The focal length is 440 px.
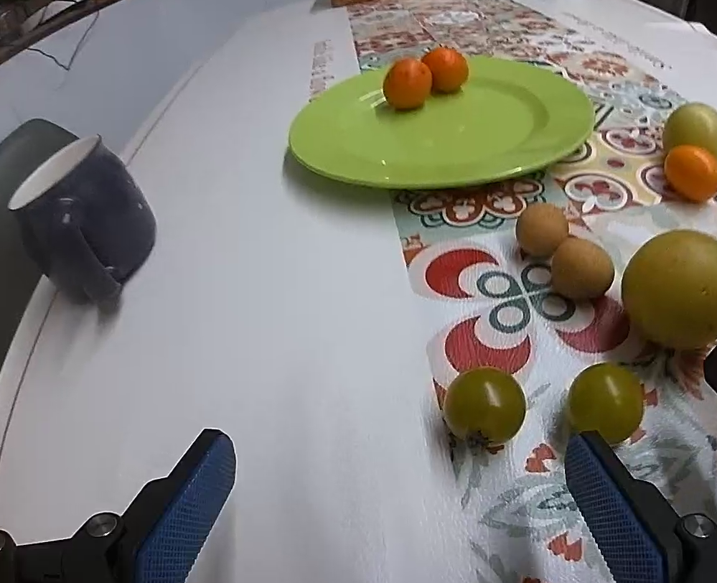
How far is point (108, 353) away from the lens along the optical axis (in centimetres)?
22.8

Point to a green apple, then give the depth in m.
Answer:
(696,131), 0.201 m

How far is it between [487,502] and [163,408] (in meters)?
0.150

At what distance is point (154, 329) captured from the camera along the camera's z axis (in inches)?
9.11

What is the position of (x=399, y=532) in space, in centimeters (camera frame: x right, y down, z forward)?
(1.3, 8.2, 13.4)

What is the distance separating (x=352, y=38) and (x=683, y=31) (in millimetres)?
520

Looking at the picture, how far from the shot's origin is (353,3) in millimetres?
792

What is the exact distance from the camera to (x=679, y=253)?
13.0 centimetres

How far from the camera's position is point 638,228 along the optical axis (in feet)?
0.663

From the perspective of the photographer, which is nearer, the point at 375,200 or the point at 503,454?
the point at 503,454

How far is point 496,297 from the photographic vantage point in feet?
0.632

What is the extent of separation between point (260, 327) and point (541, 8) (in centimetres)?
68.5

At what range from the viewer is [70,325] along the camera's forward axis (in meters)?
0.257

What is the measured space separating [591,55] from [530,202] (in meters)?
0.306

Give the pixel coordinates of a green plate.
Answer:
(477,142)

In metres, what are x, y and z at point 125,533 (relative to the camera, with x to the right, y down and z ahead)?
(-0.047, 0.046, 0.069)

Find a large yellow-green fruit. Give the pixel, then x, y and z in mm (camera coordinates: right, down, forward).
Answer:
(680, 287), at (113, -3, 127)

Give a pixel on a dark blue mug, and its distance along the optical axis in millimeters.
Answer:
(82, 217), 227 millimeters

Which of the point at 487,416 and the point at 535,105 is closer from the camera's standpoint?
the point at 487,416

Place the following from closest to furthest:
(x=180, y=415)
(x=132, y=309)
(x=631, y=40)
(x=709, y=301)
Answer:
(x=709, y=301) < (x=180, y=415) < (x=132, y=309) < (x=631, y=40)

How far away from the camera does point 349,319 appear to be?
0.667 ft
